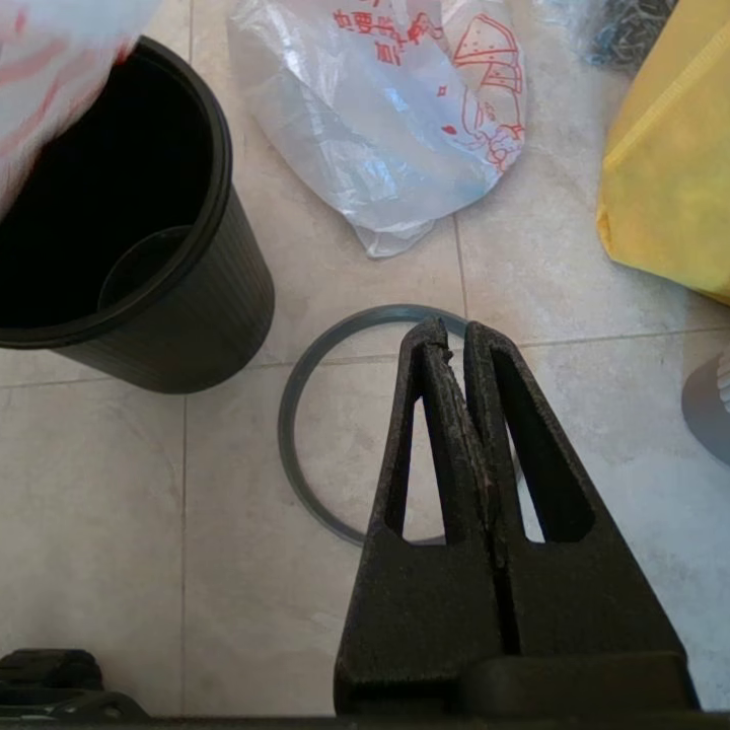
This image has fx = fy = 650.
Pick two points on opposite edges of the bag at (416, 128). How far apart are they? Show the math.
Actual size ≈ 26.8 cm
Opposite edges: (262, 128), (524, 128)
Size in the image = 524 - 262 = 262 px
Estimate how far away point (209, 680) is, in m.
0.593
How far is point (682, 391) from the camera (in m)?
0.644
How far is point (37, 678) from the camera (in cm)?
50.3
